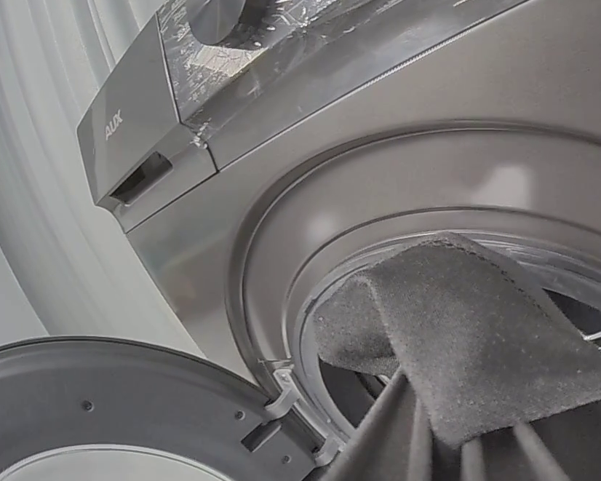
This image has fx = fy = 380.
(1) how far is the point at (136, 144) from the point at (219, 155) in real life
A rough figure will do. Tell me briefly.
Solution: Straight line: 4 in.
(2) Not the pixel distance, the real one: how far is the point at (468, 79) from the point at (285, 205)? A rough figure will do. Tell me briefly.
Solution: Straight line: 6 in.
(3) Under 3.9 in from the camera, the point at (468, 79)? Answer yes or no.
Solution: No.
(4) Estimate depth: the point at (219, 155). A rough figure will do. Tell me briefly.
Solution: It's about 10 in away.
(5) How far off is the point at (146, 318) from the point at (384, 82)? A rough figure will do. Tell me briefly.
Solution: I get 72 in.
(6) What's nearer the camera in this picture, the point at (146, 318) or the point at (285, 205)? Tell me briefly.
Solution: The point at (285, 205) is closer to the camera.
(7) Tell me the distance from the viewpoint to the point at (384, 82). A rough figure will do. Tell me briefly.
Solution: Estimated at 6 in.
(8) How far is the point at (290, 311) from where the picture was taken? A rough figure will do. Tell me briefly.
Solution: 12 in, roughly.
